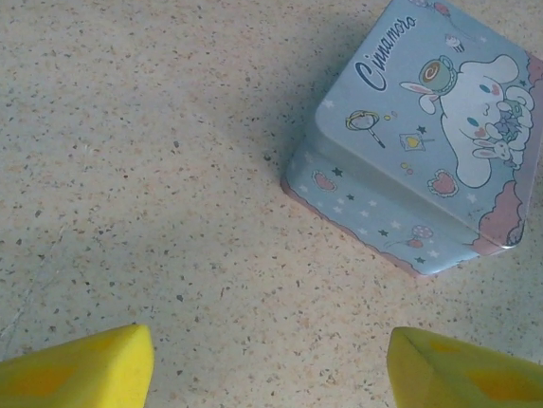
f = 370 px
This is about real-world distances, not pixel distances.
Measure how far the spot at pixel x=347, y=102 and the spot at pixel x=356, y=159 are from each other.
Roughly 3.6 centimetres in a straight line.
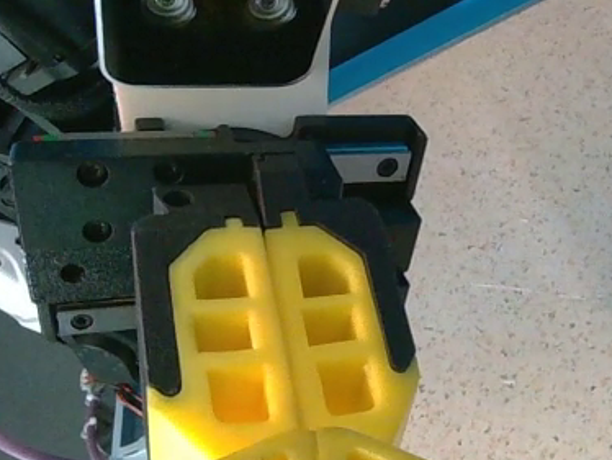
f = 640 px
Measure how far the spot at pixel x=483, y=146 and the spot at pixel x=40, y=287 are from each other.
Roughly 41.9 centimetres in a straight line.
